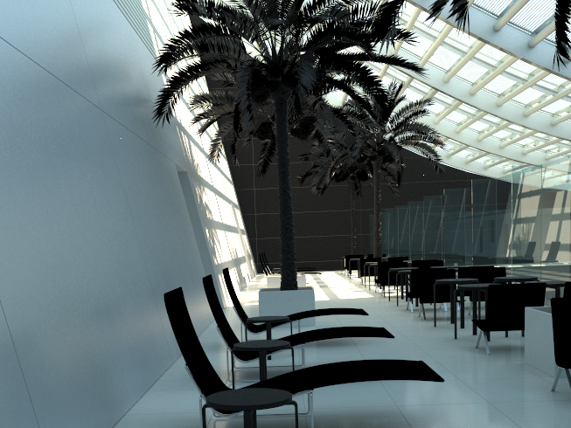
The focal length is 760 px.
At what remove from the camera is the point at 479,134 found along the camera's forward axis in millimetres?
32241

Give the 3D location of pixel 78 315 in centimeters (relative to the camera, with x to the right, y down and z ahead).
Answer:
(-170, 83, 616)

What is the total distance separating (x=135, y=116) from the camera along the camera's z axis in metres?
12.5

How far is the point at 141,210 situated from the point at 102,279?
3.27 m

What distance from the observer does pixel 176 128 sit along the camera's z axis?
18160 millimetres

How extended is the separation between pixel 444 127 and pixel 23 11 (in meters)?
26.5

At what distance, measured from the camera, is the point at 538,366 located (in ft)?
27.0

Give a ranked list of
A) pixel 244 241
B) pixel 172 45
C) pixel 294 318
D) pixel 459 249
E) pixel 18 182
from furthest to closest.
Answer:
pixel 244 241 > pixel 459 249 > pixel 172 45 > pixel 294 318 > pixel 18 182

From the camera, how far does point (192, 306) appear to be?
41.9ft

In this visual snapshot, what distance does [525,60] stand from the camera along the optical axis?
2023 centimetres

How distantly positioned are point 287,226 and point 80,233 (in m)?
7.26

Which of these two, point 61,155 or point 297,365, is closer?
point 61,155

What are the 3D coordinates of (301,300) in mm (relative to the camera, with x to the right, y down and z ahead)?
(280, 1516, 13435)

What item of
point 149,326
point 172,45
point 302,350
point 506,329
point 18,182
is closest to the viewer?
point 18,182

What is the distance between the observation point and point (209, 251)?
18.0 meters

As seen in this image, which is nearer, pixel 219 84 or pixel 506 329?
pixel 506 329

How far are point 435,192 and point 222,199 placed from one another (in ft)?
48.8

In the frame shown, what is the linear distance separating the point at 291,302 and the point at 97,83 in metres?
5.31

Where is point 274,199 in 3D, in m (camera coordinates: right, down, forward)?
(-0.57, -0.68, 38.77)

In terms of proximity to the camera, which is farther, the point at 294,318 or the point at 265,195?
the point at 265,195

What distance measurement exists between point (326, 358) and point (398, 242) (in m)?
18.4

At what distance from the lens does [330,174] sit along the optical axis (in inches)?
1118

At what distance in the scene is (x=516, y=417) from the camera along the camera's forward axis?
607 cm
